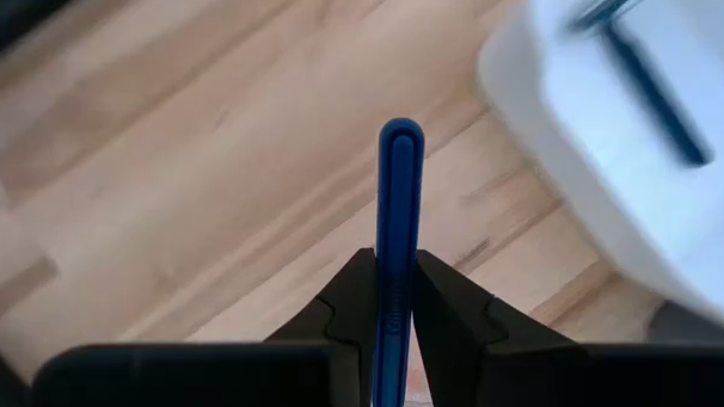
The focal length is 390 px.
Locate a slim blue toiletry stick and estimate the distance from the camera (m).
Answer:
(400, 211), 0.090 m

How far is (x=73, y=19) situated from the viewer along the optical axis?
0.666 feet

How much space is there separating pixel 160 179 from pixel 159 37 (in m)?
0.08

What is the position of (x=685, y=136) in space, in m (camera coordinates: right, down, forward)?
(0.186, -0.039, 0.221)

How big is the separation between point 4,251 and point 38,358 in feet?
0.21

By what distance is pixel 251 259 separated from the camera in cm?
21.9

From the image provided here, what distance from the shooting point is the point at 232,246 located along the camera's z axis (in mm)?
218

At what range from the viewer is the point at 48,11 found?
19.9cm

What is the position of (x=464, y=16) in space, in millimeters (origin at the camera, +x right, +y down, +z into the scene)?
(58, -107, 220)

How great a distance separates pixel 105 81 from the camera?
0.21 m

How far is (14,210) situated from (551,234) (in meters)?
0.30

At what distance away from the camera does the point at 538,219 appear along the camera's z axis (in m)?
0.23

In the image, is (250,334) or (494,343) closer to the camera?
(494,343)

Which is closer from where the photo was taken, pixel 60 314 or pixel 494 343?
pixel 494 343

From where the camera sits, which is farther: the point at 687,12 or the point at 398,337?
the point at 687,12

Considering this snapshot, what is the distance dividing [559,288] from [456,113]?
0.403ft

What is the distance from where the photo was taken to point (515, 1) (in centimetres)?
22.2

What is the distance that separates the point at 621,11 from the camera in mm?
220
